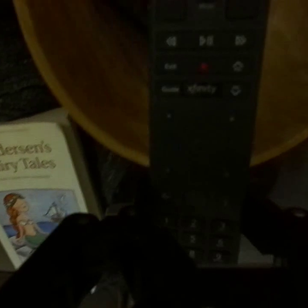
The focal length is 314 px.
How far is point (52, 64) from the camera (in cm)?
21.4
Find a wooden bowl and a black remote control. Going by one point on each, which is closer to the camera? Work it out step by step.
Wooden bowl: at (99, 132), depth ≈ 23.3 cm
Black remote control: at (203, 128), depth ≈ 13.1 cm
Compare the depths: 13.1 < 23.3
Closer: black remote control
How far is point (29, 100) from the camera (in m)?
0.28
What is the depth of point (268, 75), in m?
0.31
